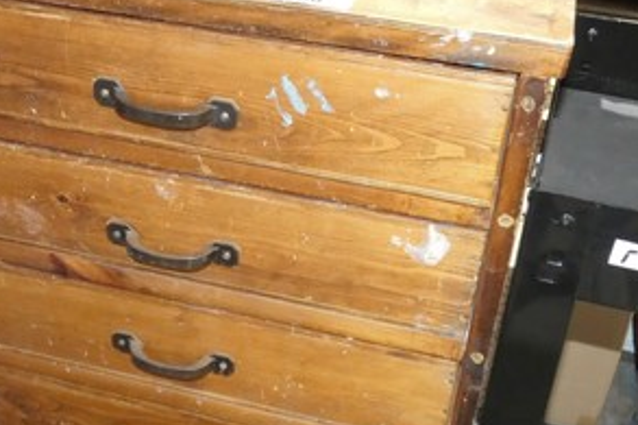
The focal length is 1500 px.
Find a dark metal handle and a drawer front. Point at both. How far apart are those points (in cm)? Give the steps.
Dark metal handle: pixel (164, 118), depth ≈ 137.3 cm
Drawer front: pixel (194, 75), depth ≈ 136.1 cm
Offset across the image ≈ 4.8 cm
Depth offset = 137.3 − 136.1 = 1.2 cm
Straight-line distance = √(offset across the image² + depth offset²) = √(4.8² + 1.2²) = 4.9 cm
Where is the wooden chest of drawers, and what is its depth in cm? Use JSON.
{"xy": [207, 238], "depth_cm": 145.4}
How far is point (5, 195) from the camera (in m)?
1.504
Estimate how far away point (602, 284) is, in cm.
138.2
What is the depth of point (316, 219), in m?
1.404
